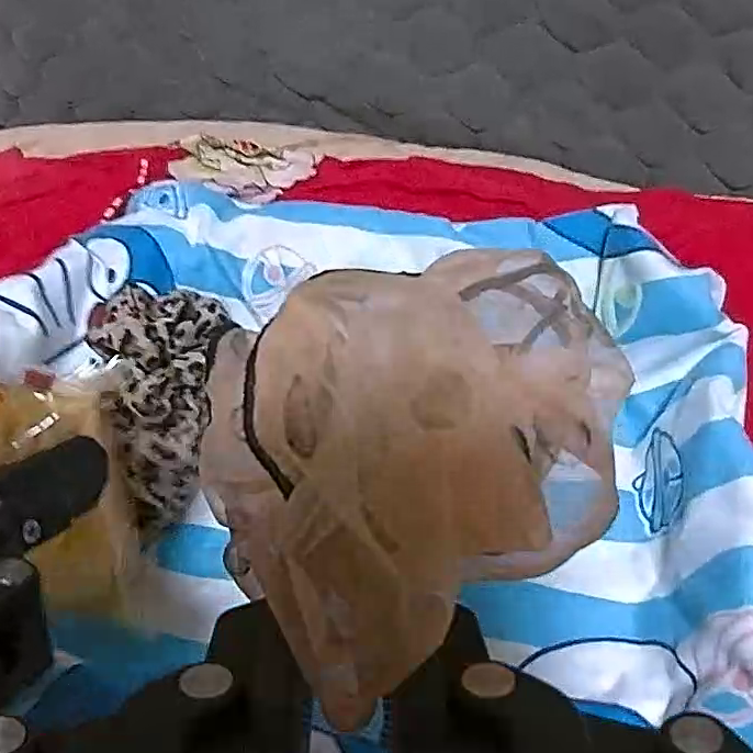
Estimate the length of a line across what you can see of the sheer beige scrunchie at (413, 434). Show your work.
True size ≈ 5.1 cm
Opposite edges: (299, 284), (504, 577)
Size in the image = √((504 − 299)² + (577 − 284)²) = 358 px
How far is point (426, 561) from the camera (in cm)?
8.3
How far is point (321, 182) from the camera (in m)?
0.432
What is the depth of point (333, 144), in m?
0.480
